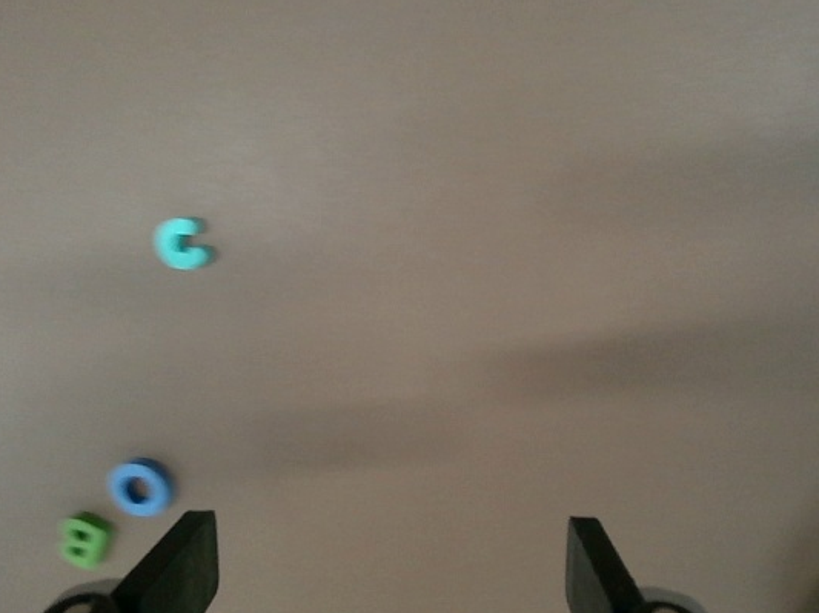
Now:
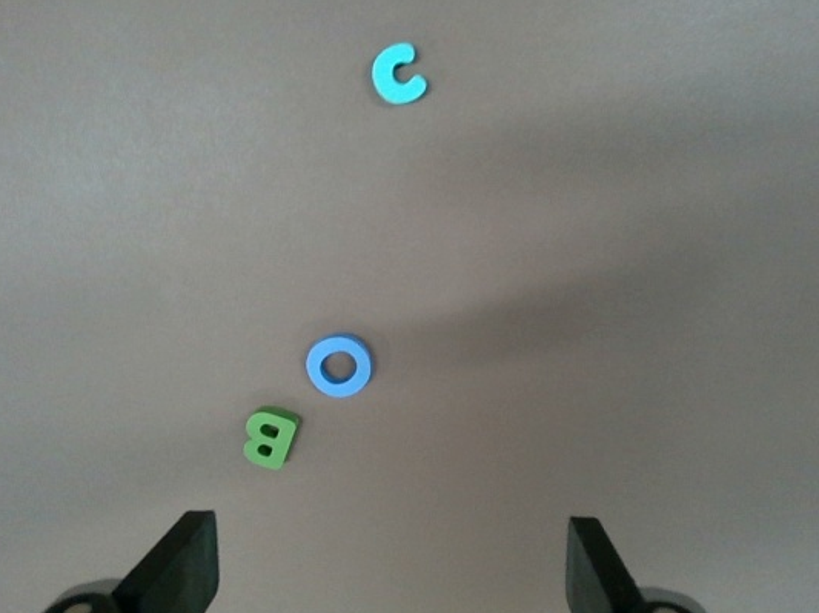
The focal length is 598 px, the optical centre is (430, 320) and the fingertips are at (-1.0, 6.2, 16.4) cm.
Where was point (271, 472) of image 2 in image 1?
[87, 571]
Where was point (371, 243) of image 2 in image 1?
[164, 385]
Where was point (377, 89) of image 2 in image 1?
[157, 257]
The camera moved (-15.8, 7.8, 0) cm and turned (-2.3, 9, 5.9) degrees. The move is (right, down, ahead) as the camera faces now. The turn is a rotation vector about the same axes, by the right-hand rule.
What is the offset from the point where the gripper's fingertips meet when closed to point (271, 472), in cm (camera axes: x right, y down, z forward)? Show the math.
In image 1: (87, 571)
Lens distortion: small
Corrected for the turn = (87, 571) rotated by (2.3, -9, -5.9) degrees = (-13, 610)
Disparity in x = -13 − 271 = -284 px
Pixels from centre = -13 − 430 = -443 px
Depth = (focal length × move right − pixels from centre × move ahead) ÷ disparity = (598 × (-15.8) − (-443) × 0) ÷ (-284) = (-9448.4 − 0) ÷ (-284) = -9448.4 ÷ (-284) = 33.3 cm
Right of the camera = (x − centre x) × depth ÷ focal length = (271 − 430) × 33.3 ÷ 598 = -8.9 cm
Down from the camera = (y − centre y) × depth ÷ focal length = (472 − 320) × 33.3 ÷ 598 = 8.5 cm
Offset = (right, down, depth) − fingertips = (-8.9, 8.5, 33.3) − (-1.0, 6.2, 16.4) = (-7.9, 2.3, 16.9) cm
Is that point where the fingertips would close? no
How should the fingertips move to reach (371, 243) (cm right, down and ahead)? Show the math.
In image 1: (164, 385)
Lens distortion: small
Corrected for the turn = (164, 385) rotated by (2.3, -9, -5.9) degrees = (52, 400)
Disparity in x = 52 − 371 = -319 px
Pixels from centre = 52 − 430 = -378 px
Depth = (focal length × move right − pixels from centre × move ahead) ÷ disparity = (598 × (-15.8) − (-378) × 0) ÷ (-319) = (-9448.4 − 0) ÷ (-319) = -9448.4 ÷ (-319) = 29.6 cm
Right of the camera = (x − centre x) × depth ÷ focal length = (371 − 430) × 29.6 ÷ 598 = -2.9 cm
Down from the camera = (y − centre y) × depth ÷ focal length = (243 − 320) × 29.6 ÷ 598 = -3.8 cm
Offset = (right, down, depth) − fingertips = (-2.9, -3.8, 29.6) − (-1.0, 6.2, 16.4) = (-1.9, -10.0, 13.2) cm
Is that point where the fingertips would close? no
